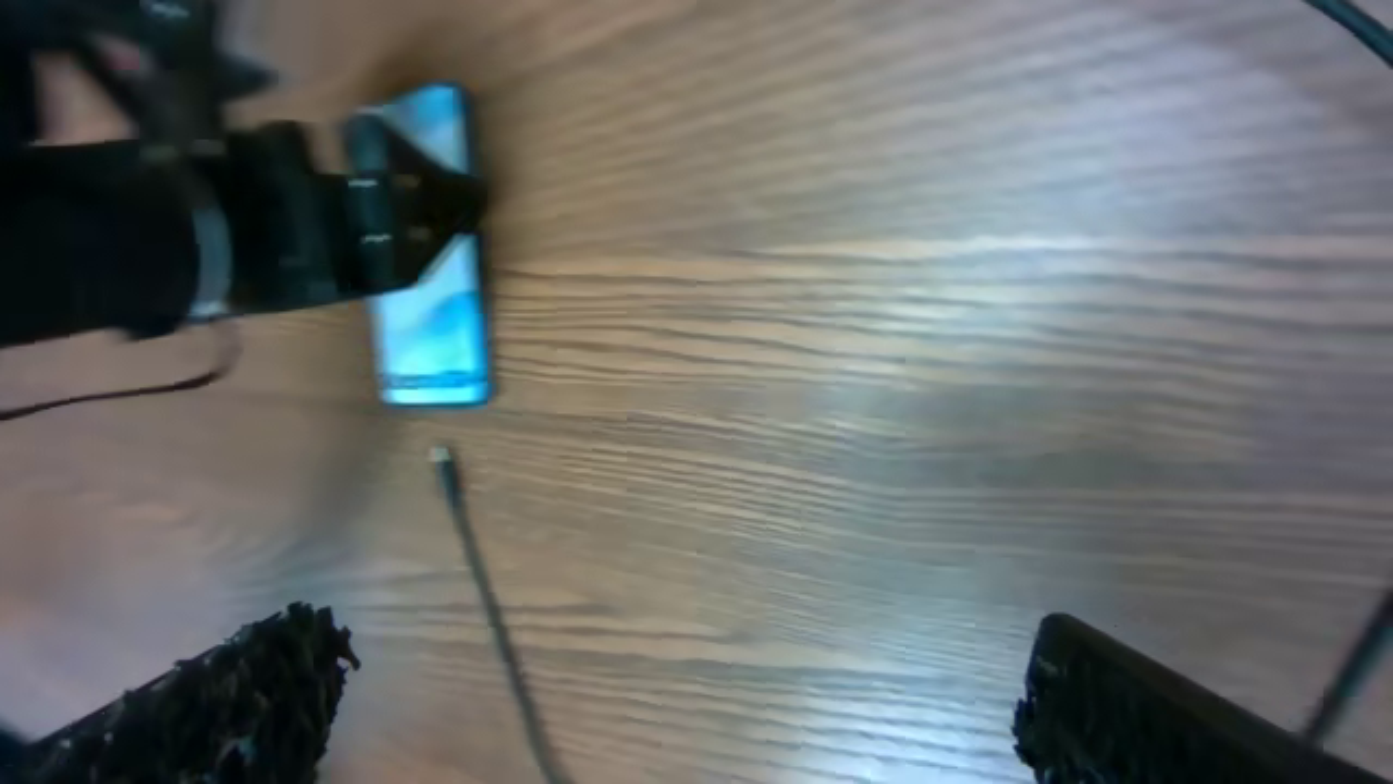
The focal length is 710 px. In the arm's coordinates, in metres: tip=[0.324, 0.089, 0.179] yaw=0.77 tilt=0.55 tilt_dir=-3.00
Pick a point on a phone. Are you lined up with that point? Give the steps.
Phone: at (427, 316)
Going straight down, the gripper lands at: (918, 429)
Gap right in the image: about -0.235 m
Gap up in the image: about 0.040 m
Image right, in the arm's axes = (cos(yaw), sin(yaw)) = (cos(0.77), sin(0.77)) = (0.718, 0.696)
Image up, in the arm's axes = (-sin(yaw), cos(yaw)) = (-0.696, 0.718)
Move = gap right * image right + gap up * image up = -0.235 * (0.718, 0.696) + 0.040 * (-0.696, 0.718) = (-0.197, -0.135) m
New position = tip + move = (0.324, 0.089) + (-0.197, -0.135) = (0.127, -0.046) m
Length of the move = sqrt((-0.197)^2 + (-0.135)^2) = 0.239 m
Lined up (within 0.02 m)? 0.239 >= 0.02, so no
